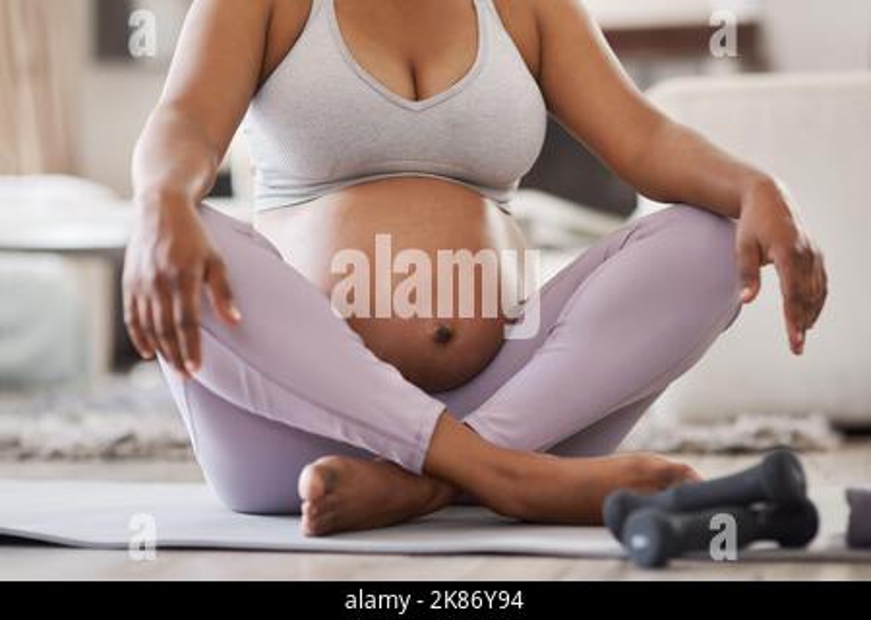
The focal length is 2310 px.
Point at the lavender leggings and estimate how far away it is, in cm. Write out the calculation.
Position in the image: (508, 403)
Edge pixels: (182, 411), (736, 307)
Size in the image = √((736 - 182)² + (411 - 307)²) = 564 px
True size ≈ 57.0 cm
Distance from the camera = focal length · true size / size in the image = 2310 · 57.0 / 564 = 233.5 cm
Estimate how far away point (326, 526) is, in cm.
222.7
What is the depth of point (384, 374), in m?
2.233
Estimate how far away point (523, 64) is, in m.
2.514
